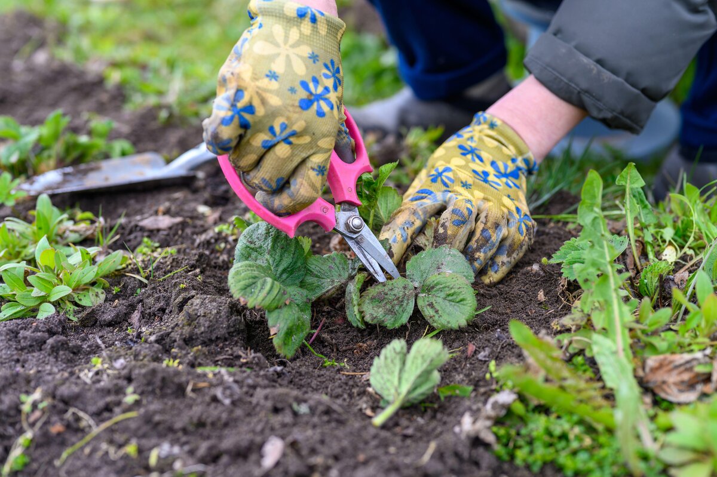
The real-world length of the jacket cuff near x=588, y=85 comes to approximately 12.0 cm.
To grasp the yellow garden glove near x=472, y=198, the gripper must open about 10.7 cm.
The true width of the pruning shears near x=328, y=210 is 9.2 cm.
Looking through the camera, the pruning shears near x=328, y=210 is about 66.8 cm away.
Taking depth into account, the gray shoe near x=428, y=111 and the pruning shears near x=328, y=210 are 47.0 cm apart.
